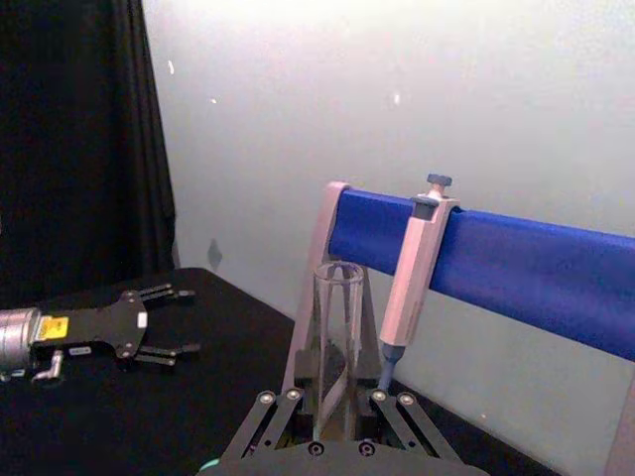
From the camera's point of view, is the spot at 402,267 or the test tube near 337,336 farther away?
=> spot at 402,267
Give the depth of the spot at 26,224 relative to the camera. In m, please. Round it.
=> 0.84
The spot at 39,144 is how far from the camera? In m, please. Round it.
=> 0.83
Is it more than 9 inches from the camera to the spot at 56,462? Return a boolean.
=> true
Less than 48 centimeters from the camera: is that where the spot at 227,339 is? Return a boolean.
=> false
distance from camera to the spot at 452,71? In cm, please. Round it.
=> 39
